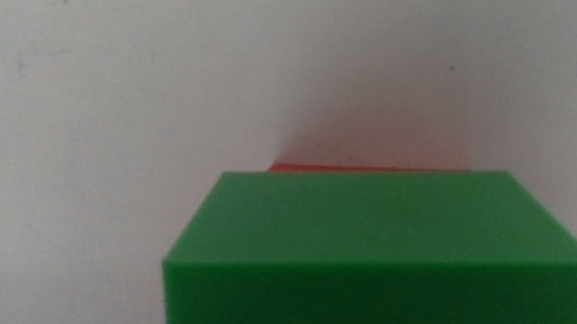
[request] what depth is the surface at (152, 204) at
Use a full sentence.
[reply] Along the camera's viewing axis, the surface at (152, 204) is 19.8 cm out.
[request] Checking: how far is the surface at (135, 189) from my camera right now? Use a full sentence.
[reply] The distance between the lens and the surface at (135, 189) is 19.8 cm.
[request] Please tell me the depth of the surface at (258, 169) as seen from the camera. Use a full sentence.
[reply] The camera's distance to the surface at (258, 169) comes out to 19.5 cm.
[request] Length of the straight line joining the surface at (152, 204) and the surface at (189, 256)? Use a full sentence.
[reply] Measured point to point, the surface at (152, 204) and the surface at (189, 256) are 9.8 cm apart.
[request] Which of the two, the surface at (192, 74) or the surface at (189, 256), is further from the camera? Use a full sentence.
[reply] Of the surface at (192, 74) and the surface at (189, 256), the one farther from the camera is the surface at (192, 74).
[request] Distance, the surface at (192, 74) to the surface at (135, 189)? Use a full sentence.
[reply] From the surface at (192, 74) to the surface at (135, 189) it is 3.2 cm.
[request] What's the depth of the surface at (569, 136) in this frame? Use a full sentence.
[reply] Looking through the camera, the surface at (569, 136) is about 18.7 cm away.
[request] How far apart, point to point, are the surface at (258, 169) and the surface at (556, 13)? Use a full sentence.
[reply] In the real scene, the surface at (258, 169) and the surface at (556, 13) are separated by 7.9 cm, point to point.
